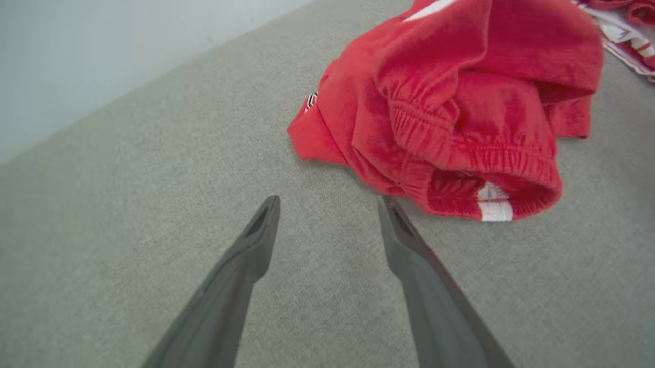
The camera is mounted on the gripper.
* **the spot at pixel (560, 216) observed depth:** 156 mm
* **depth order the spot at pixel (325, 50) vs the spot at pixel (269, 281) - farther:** the spot at pixel (325, 50)
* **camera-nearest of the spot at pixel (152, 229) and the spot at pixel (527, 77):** the spot at pixel (527, 77)
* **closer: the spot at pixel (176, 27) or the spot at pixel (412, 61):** the spot at pixel (412, 61)
